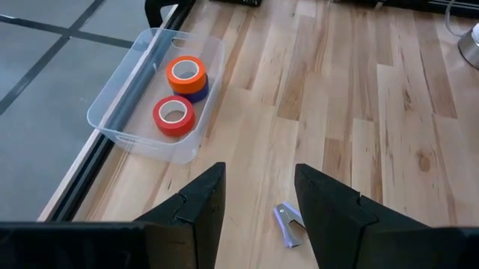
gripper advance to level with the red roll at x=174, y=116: 0.29 metres
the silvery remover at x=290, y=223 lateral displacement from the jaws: 0.05 metres to the right
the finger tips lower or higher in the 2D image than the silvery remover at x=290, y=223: higher
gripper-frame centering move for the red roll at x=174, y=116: 0.12 metres to the left, 0.05 metres down
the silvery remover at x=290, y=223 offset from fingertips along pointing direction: 0.16 metres
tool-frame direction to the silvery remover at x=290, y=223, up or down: down
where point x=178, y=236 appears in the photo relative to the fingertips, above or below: below
